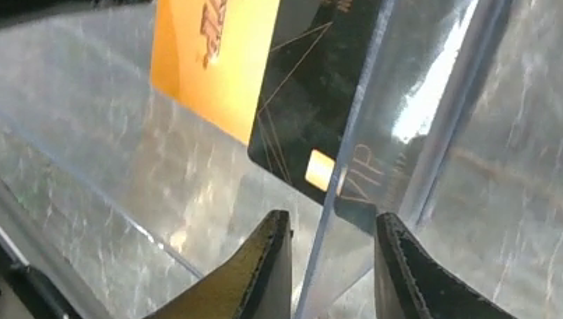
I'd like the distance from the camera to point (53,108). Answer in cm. 29.7 cm.
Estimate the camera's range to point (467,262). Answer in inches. Somewhere near 6.9 in.
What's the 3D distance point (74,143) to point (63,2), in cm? Approximately 14.9 cm.
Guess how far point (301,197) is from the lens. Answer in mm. Roughly 207 mm.
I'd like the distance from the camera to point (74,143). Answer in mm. Looks like 295 mm.
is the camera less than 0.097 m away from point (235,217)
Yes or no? no
